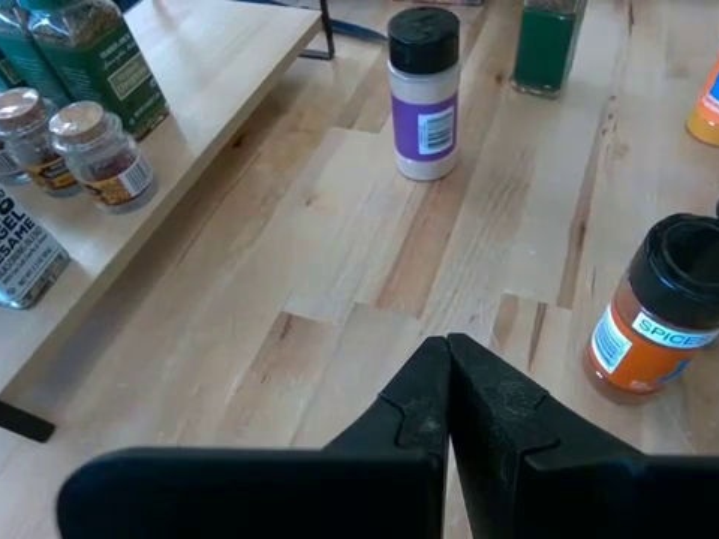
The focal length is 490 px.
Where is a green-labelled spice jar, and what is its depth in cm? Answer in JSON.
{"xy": [81, 32], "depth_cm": 29.3}
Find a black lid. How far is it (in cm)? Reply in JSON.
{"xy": [424, 27], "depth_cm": 29.4}
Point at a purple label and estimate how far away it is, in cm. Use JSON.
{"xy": [424, 122], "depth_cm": 32.8}
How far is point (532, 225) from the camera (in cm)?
34.2
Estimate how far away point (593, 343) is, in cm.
25.9
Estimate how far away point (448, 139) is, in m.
0.351
